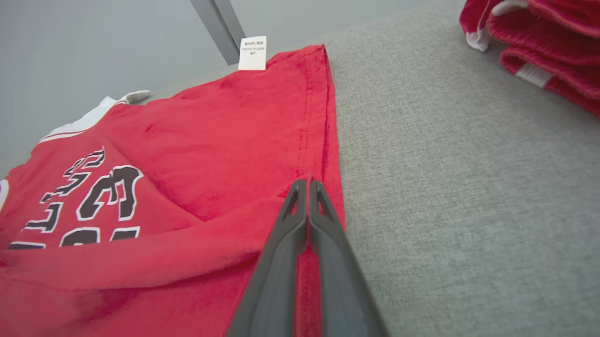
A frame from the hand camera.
<question>i need the depth for pixel <178, 120></question>
<answer>8.5 in</answer>
<question>How far back from the lens is pixel <530, 57>?</question>
<answer>5.1 in</answer>
<question>Next: pixel <439, 83> or pixel <209, 100>, which is closer to the camera?</question>
<answer>Pixel <439, 83></answer>
